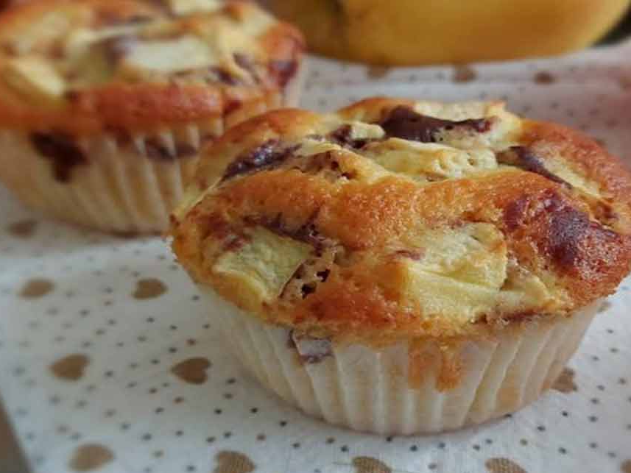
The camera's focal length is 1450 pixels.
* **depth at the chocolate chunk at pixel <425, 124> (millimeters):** 250
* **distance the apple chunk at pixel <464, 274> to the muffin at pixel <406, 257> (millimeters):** 9
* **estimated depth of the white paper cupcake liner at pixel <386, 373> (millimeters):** 228
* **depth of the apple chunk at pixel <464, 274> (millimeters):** 220
